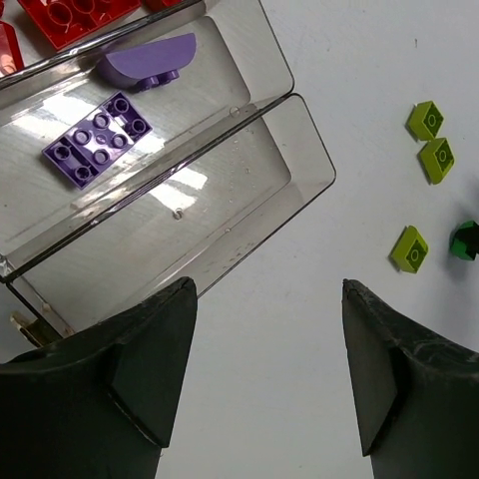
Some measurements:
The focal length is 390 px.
(1) The length of the purple brick near x=84, y=152 is what, in mm?
Solution: 62 millimeters
(2) What's the straight distance from the tray near x=231, y=107 over to the green brick near x=410, y=251, in mm?
Solution: 264 millimeters
(3) Hey, which is nearer the camera, the purple brick near x=84, y=152 or the green brick near x=410, y=251?
Solution: the purple brick
(4) How far off is the tray near x=231, y=107 from whoever took this picture, in mm?
Solution: 325 millimeters
